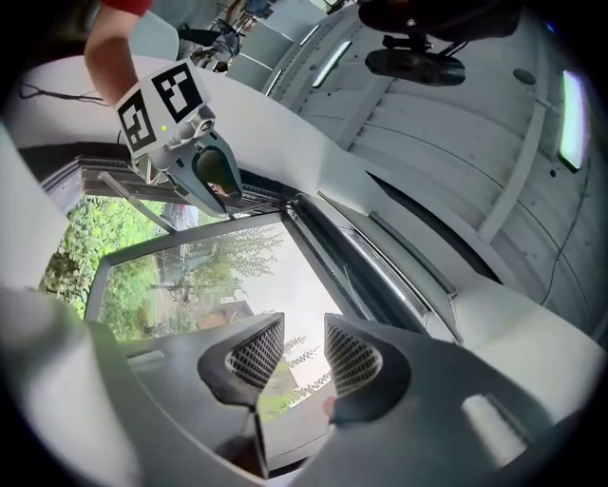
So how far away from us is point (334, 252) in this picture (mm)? 393 millimetres
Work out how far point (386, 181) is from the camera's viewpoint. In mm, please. 1039 millimetres
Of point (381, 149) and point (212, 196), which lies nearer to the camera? point (212, 196)
